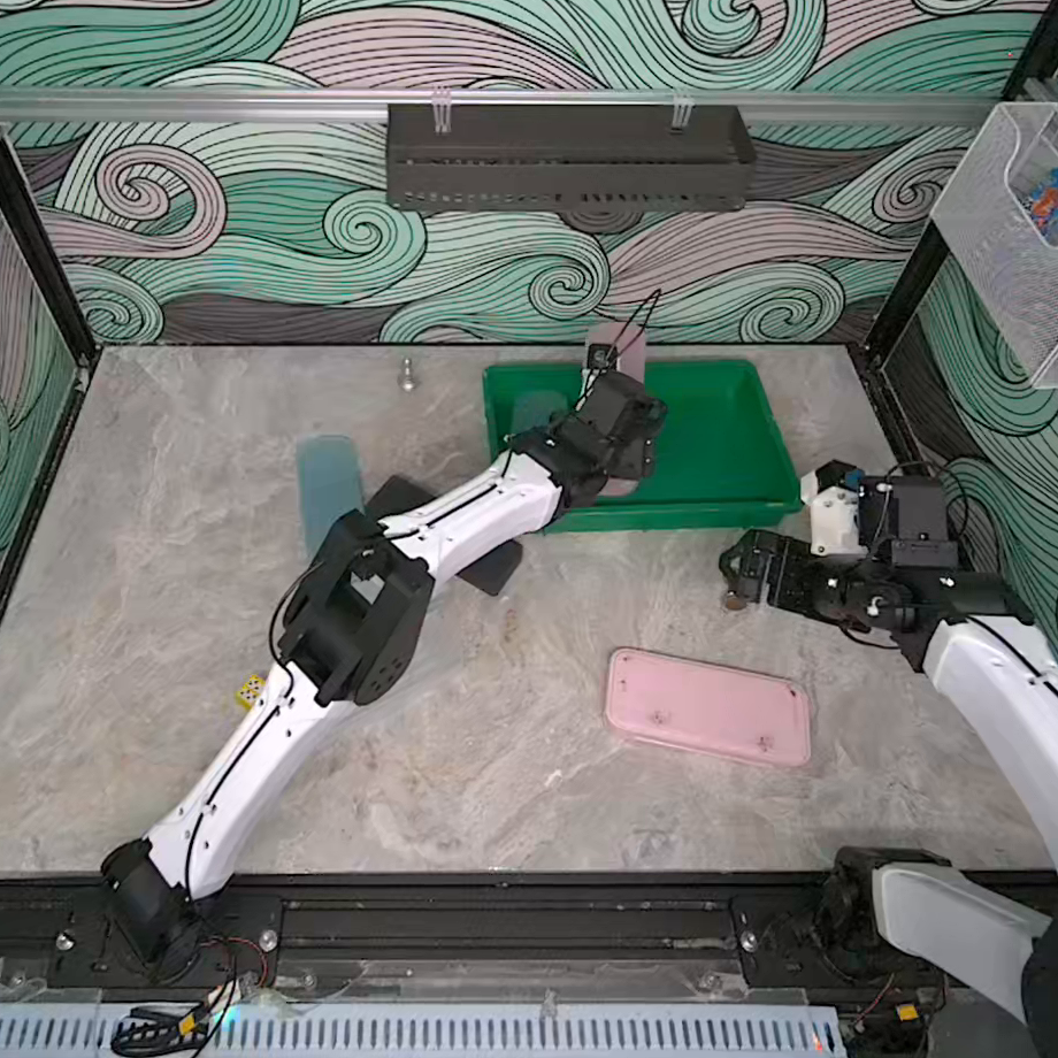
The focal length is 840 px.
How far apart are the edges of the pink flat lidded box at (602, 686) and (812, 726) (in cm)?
21.3
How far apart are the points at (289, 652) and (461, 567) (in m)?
0.151
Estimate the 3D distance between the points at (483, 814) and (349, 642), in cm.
31.4
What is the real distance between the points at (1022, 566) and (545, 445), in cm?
63.2
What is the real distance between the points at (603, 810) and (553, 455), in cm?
36.2
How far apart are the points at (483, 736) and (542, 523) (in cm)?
26.9
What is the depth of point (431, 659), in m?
0.903
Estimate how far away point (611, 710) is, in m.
0.865
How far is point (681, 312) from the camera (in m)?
1.241
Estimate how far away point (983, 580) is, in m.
0.599
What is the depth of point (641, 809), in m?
0.830
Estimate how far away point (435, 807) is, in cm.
82.6
